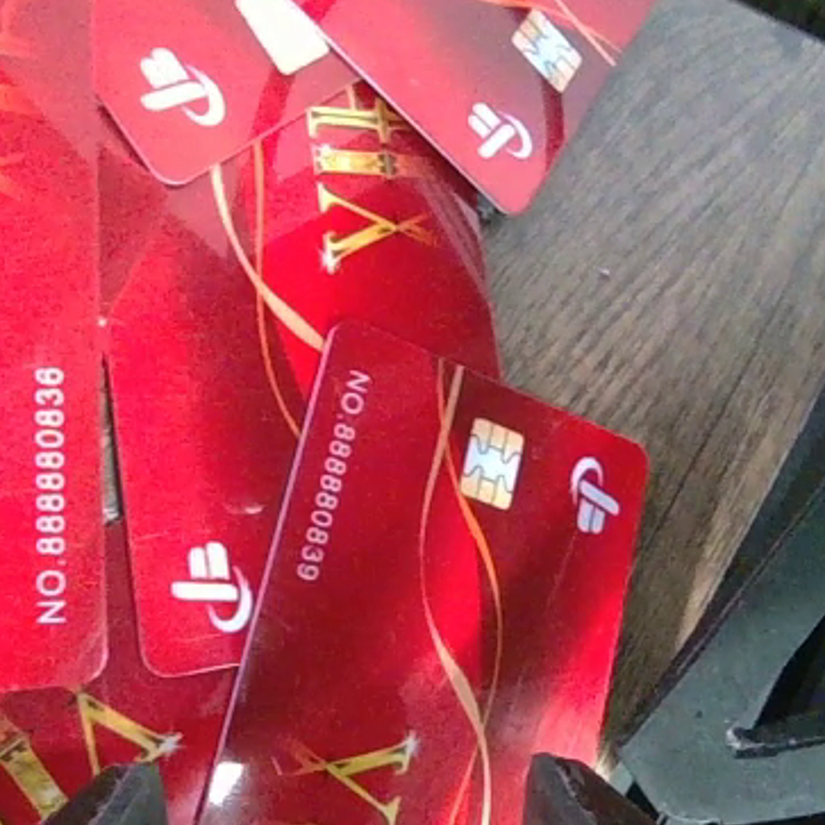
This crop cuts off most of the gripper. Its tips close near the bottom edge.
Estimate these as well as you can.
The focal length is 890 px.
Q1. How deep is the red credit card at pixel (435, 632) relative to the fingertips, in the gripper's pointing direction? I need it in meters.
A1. 0.025 meters

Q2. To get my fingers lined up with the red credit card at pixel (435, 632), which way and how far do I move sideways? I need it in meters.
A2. right 0.012 meters

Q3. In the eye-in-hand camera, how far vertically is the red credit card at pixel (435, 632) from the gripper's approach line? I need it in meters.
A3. up 0.006 meters

